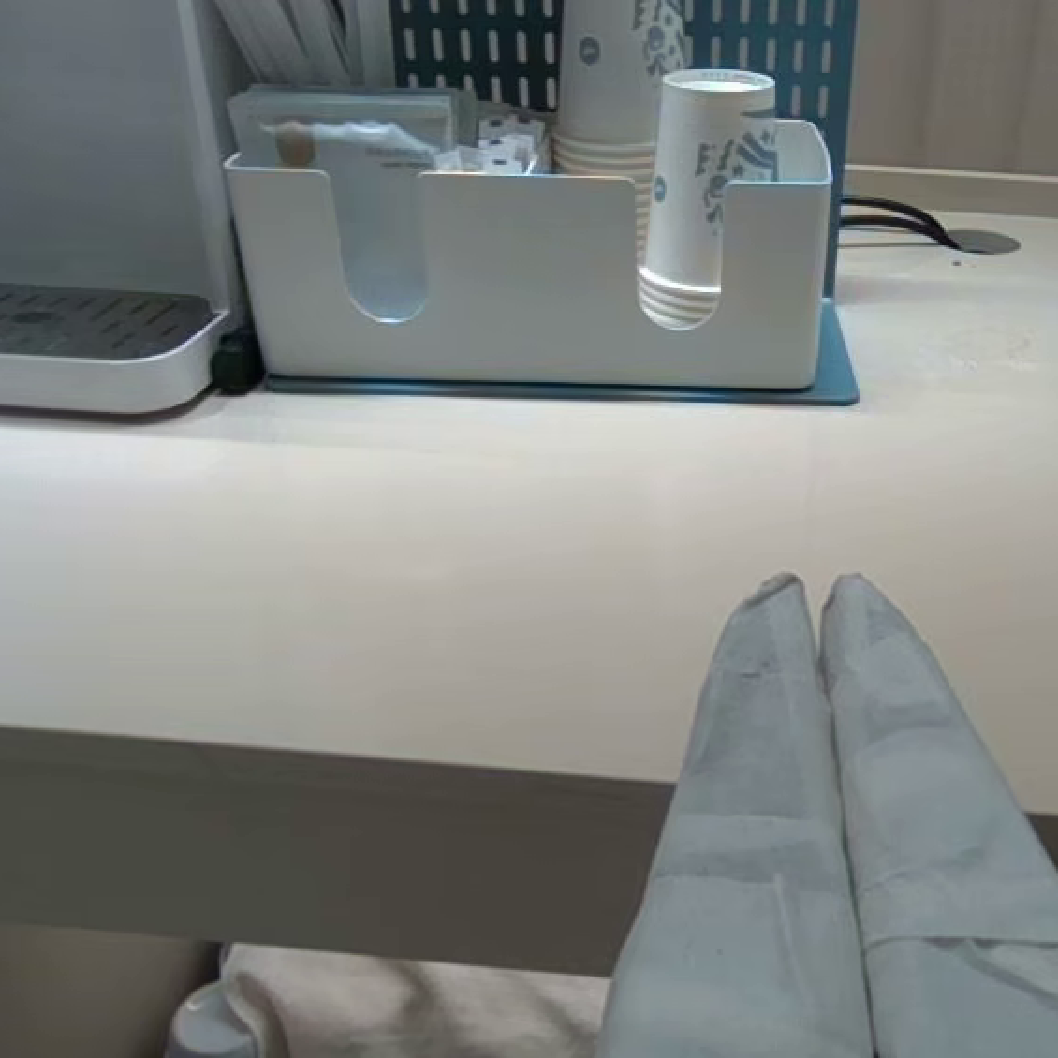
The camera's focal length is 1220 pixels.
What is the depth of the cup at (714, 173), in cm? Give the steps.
True span: about 9.6 cm
Endpoints: (703, 286), (725, 70)
Apparent span = sqrt((725 - 703)^2 + (286 - 70)^2) = 217 px
Distance from the camera = focal length * true span / apparent span = 1220 * 9.6 / 217 = 54.0 cm
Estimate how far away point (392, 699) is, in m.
0.404
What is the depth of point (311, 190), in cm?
55.7
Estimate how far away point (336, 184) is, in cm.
56.1
